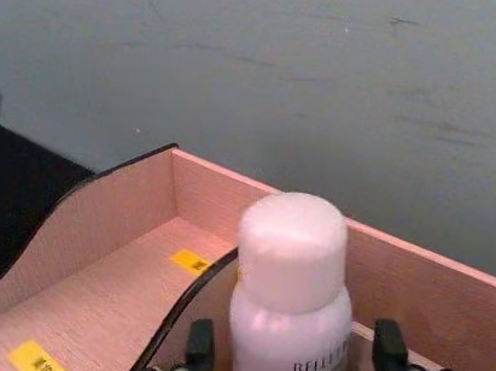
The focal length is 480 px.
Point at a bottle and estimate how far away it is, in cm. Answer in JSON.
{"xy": [290, 313], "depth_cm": 15.3}
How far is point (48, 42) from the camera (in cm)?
53.9
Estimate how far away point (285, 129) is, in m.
0.376
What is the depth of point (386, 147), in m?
0.327
